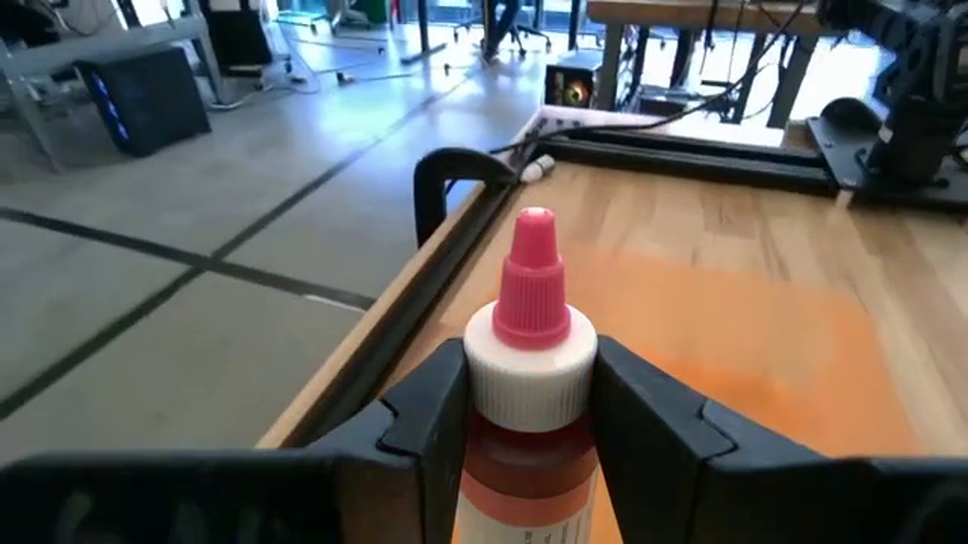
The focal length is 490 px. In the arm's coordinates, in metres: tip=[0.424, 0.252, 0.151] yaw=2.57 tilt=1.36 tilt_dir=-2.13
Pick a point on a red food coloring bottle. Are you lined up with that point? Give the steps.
Red food coloring bottle: pixel (528, 380)
Going straight down, the gripper lands at: (532, 362)
Offset right in the picture: about -0.002 m
Offset up in the picture: about -0.017 m
Picture right, in the arm's axes = (cos(yaw), sin(yaw)) = (cos(2.57), sin(2.57)) = (-0.841, 0.541)
Picture up, in the arm's axes = (-sin(yaw), cos(yaw)) = (-0.541, -0.841)
Move = offset right * picture right + offset up * picture up = -0.002 * (-0.841, 0.541) + (-0.017) * (-0.541, -0.841) = (0.011, 0.013) m
Target = tip + move = (0.424, 0.252) + (0.011, 0.013) = (0.435, 0.265) m
Distance to move = sqrt(0.011^2 + 0.013^2) = 0.017 m
Lined up (within 0.02 m)? 0.017 < 0.02, so yes
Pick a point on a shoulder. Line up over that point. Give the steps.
Shoulder: pixel (522, 431)
Going straight down, the gripper lands at: (532, 362)
Offset right in the picture: about -0.003 m
Offset up in the picture: about -0.019 m
Picture right, in the arm's axes = (cos(yaw), sin(yaw)) = (cos(2.57), sin(2.57)) = (-0.841, 0.541)
Picture up, in the arm's axes = (-sin(yaw), cos(yaw)) = (-0.541, -0.841)
Move = offset right * picture right + offset up * picture up = -0.003 * (-0.841, 0.541) + (-0.019) * (-0.541, -0.841) = (0.013, 0.014) m
Target = tip + move = (0.424, 0.252) + (0.013, 0.014) = (0.437, 0.266) m
Distance to move = sqrt(0.013^2 + 0.014^2) = 0.019 m
Lined up before the move (within 0.02 m)? 0.019 < 0.02, so yes
